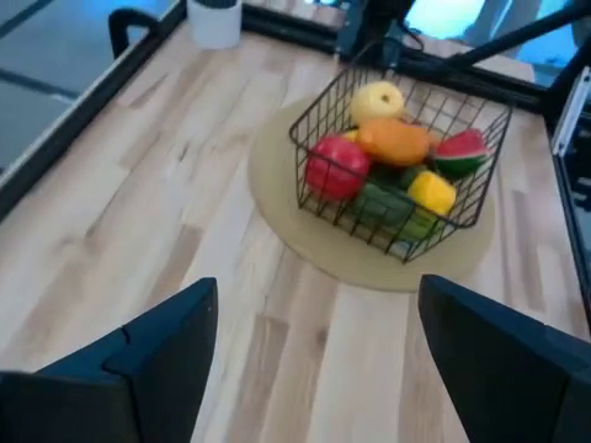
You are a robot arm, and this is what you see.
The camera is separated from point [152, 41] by 697 mm.
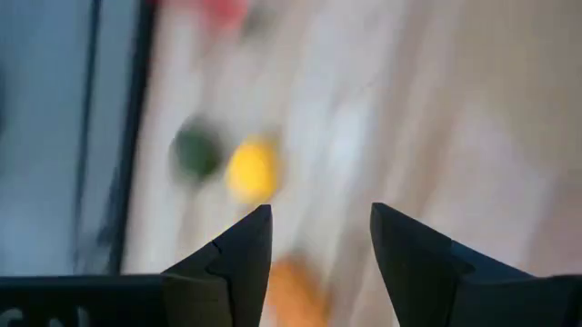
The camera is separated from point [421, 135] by 296 mm.
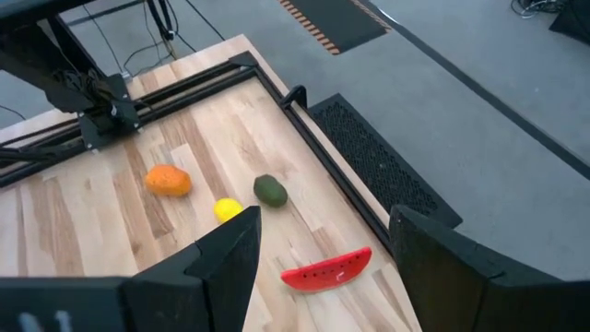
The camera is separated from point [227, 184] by 618 mm.
